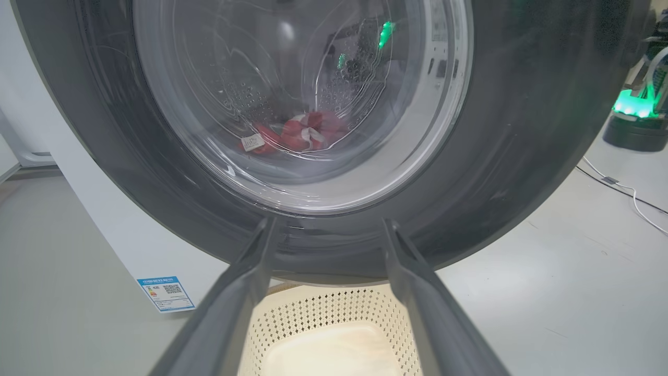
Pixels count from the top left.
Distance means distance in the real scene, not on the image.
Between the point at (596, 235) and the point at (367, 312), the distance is 781 millimetres.
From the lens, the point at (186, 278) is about 423 millimetres away.
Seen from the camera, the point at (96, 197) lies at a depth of 305 millimetres.
